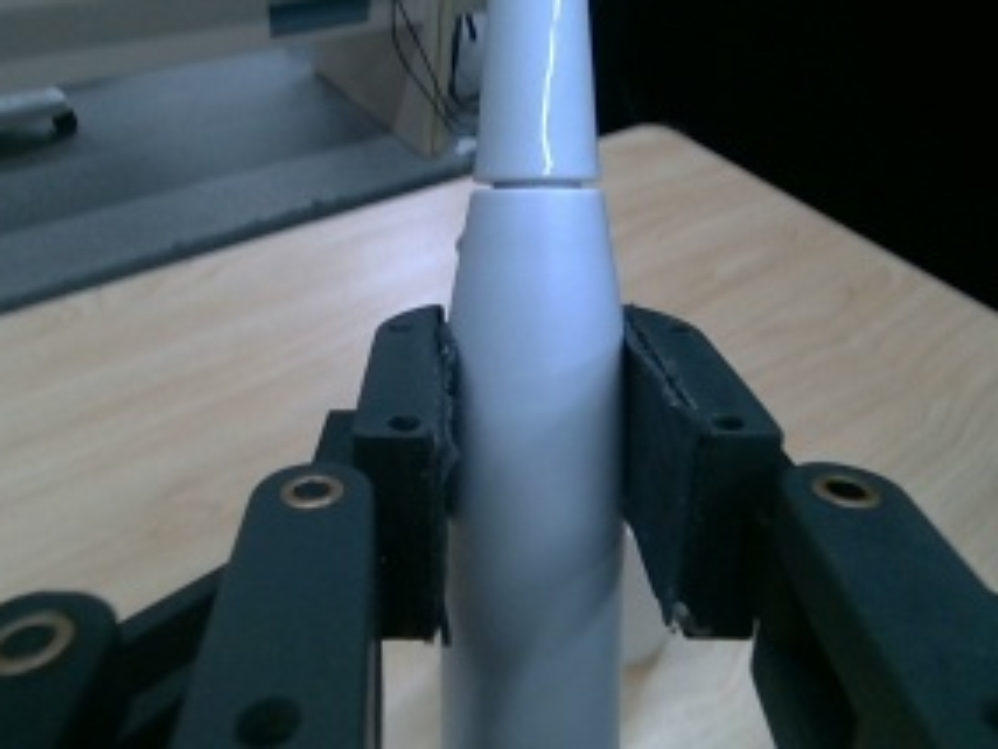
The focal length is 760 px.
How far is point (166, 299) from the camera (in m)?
0.455
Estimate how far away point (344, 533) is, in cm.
6.5
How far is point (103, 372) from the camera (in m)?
0.406
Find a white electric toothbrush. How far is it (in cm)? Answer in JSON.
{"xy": [530, 673], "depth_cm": 9.5}
